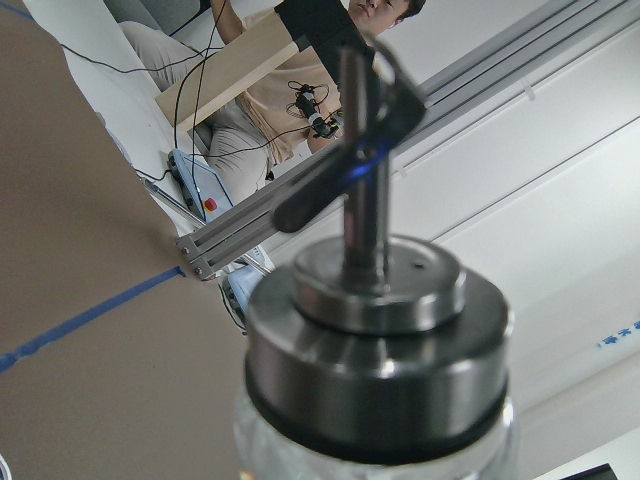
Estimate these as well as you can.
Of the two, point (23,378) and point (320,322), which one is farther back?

Point (23,378).

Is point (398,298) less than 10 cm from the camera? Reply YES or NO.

NO

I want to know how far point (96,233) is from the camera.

The camera is 49.3 cm from point (96,233).

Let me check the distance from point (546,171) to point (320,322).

Straight line: 258.6 cm.

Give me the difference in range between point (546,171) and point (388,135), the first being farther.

That's about 227.1 cm.

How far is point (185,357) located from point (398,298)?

roughly 40.5 cm

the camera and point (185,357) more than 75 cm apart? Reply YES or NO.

NO

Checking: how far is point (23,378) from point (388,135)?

Looks like 31.0 cm.

